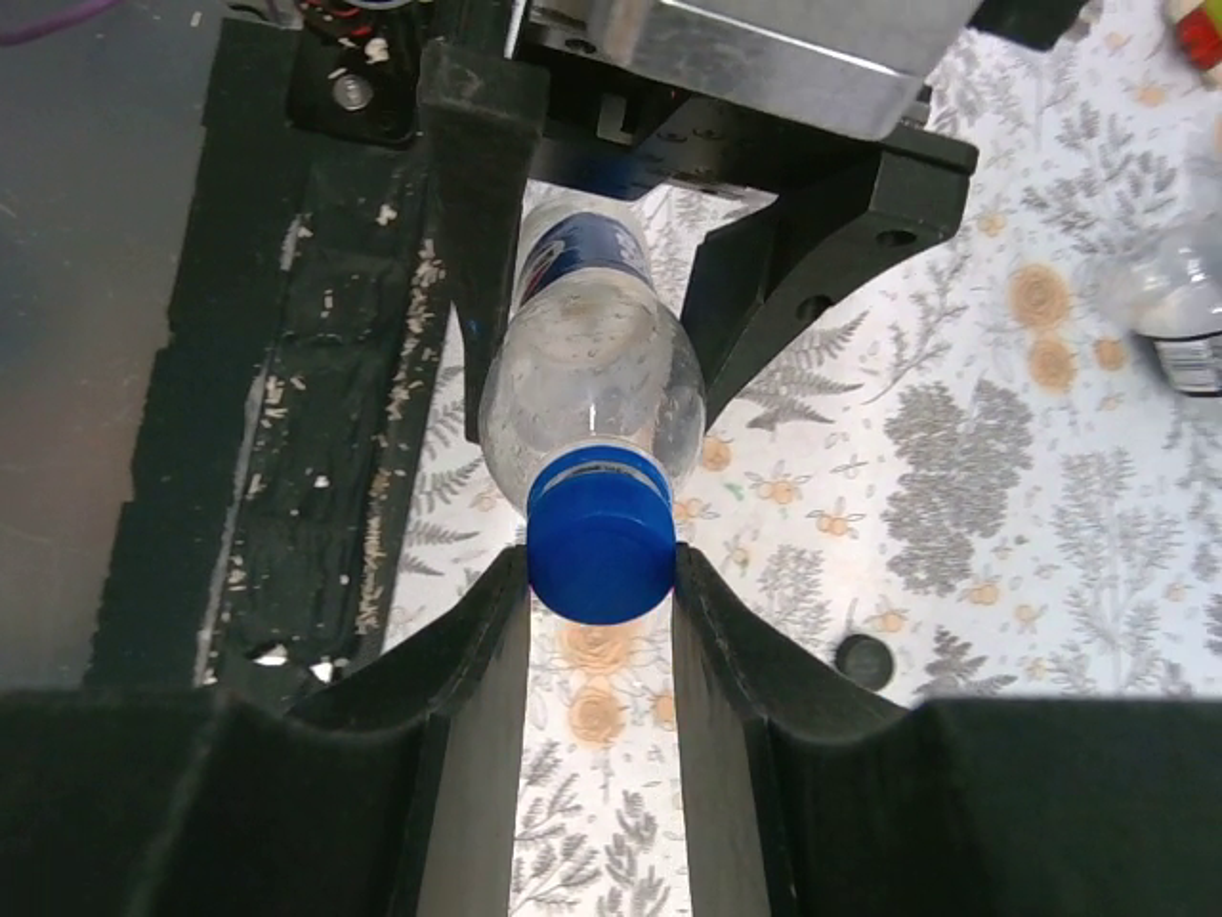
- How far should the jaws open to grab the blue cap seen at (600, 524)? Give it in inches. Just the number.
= 1.1
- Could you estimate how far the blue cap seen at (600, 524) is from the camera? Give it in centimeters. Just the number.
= 14.0
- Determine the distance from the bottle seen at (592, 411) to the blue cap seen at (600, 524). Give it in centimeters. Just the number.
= 3.5
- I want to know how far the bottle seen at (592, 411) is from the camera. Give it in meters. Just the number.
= 0.166
